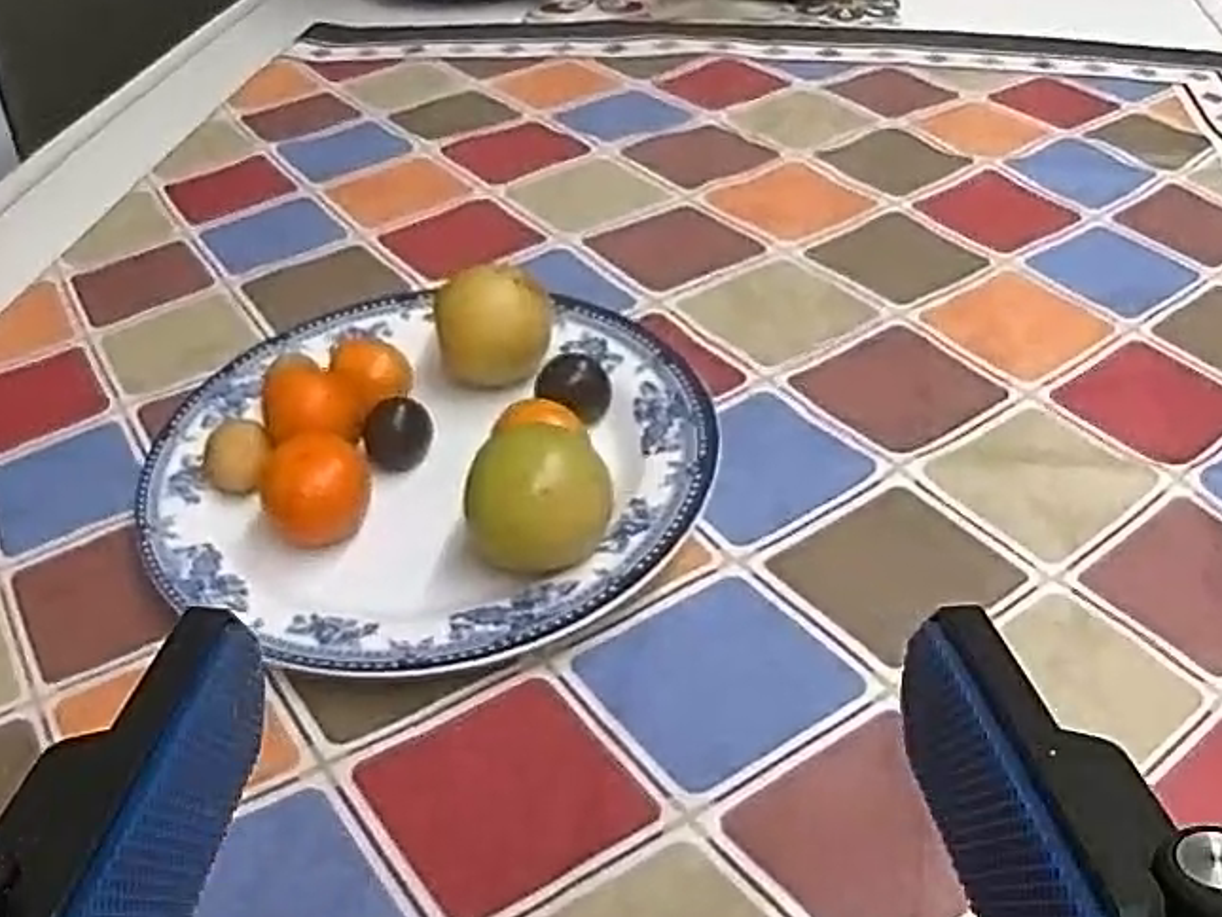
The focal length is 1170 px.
**Question:** As seen in the frame, should the plate at x=400, y=597 be carried up or down to reach the large yellow-green fruit at x=495, y=324?
**Answer:** up

**Question:** Can you confirm whether the green fruit at x=539, y=495 is wider than 0.025 m?
**Answer:** yes

**Question:** can you tell me if the large yellow-green fruit at x=495, y=324 is down or up from the green fruit at x=539, y=495 in the picture?
**Answer:** up

**Question:** Is the 0.019 m opening of the gripper too small for the large yellow-green fruit at x=495, y=324?
**Answer:** yes

